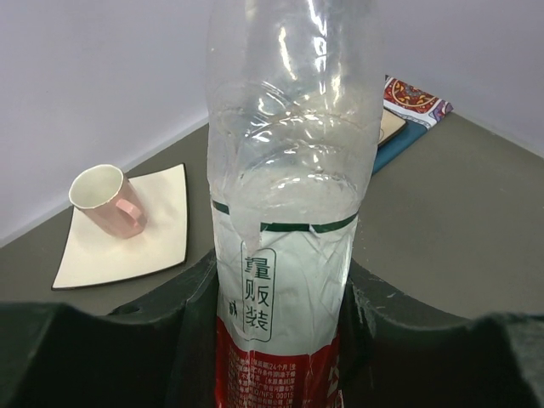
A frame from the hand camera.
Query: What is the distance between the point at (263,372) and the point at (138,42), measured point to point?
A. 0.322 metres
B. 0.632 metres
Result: B.
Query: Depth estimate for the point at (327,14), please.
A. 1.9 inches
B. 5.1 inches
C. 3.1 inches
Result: C.
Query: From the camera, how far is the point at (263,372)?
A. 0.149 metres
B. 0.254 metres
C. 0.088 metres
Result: C.
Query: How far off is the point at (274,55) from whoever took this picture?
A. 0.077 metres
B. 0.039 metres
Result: A.
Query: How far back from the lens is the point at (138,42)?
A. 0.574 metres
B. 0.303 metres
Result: A.
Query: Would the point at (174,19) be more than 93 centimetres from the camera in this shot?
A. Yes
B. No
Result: B.
